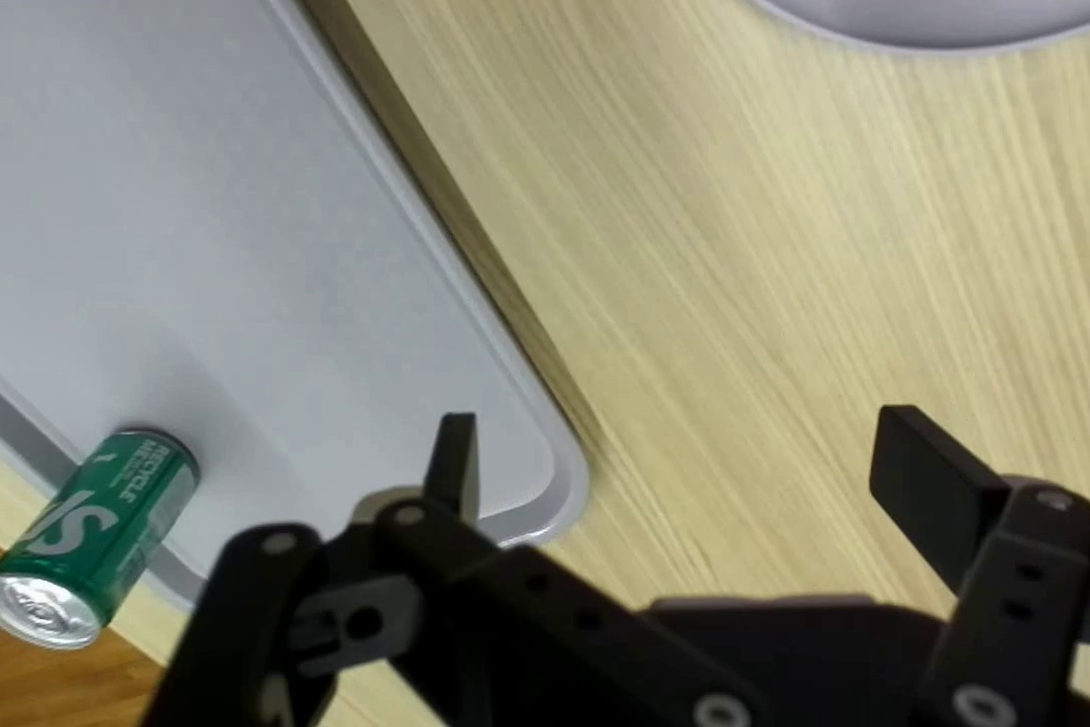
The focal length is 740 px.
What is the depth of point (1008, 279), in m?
0.32
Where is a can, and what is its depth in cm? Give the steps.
Location: (93, 536)
Edge pixels: (52, 501), (141, 577)
Size in the image = √((141 − 52)² + (577 − 501)²) = 117 px
True size ≈ 5.6 cm
Distance = focal length × true size ÷ size in the image = 740 × 5.6 ÷ 117 = 35.4 cm
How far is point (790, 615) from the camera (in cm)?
9.2
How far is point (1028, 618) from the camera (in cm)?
8.1
